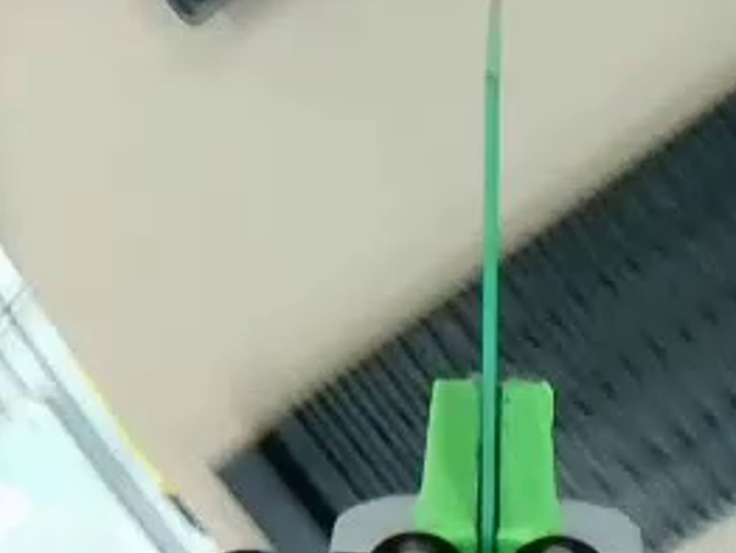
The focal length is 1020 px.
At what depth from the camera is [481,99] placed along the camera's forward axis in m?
0.50

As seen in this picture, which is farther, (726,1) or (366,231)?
(366,231)

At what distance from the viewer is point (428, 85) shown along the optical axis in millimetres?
505

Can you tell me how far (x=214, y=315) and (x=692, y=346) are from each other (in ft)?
0.84

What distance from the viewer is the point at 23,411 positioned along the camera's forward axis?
75.0cm

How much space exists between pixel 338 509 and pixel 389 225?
155 mm

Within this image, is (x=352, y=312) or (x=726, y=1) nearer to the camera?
(x=726, y=1)

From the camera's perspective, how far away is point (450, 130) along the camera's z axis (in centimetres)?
50.8

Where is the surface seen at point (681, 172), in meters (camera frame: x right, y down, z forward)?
(0.151, -0.049, 0.466)

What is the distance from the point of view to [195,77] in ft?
1.74

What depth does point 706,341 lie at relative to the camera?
18.88 inches

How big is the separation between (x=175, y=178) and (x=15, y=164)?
0.343ft

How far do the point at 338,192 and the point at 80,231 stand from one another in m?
0.16

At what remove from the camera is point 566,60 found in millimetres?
488

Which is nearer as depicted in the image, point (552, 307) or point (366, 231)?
point (552, 307)

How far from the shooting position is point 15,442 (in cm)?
75.2

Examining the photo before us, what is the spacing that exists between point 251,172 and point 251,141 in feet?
0.05

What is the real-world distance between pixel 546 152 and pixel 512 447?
1.246ft

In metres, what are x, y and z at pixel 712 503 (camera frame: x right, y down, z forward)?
(0.176, 0.122, 0.495)

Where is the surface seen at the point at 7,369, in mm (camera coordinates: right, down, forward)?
(-282, 76, 751)

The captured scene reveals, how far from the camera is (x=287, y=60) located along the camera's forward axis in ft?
1.70
